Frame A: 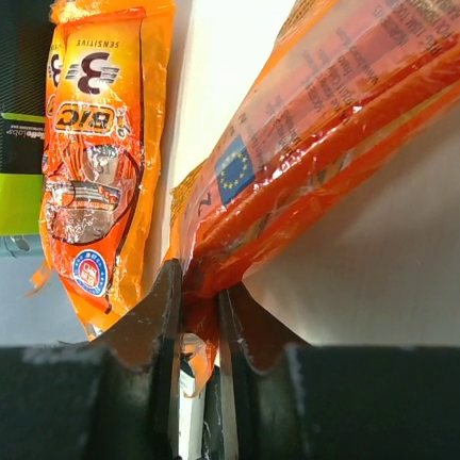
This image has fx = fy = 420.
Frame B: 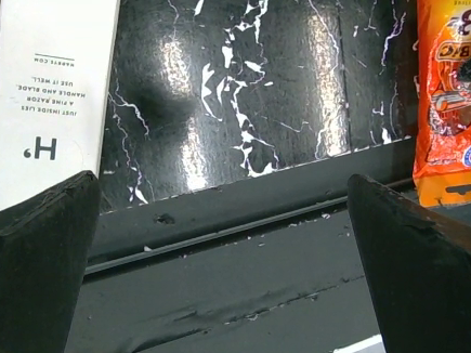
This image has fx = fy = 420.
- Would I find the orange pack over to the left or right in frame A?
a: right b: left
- b
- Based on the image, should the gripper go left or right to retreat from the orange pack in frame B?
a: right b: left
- b
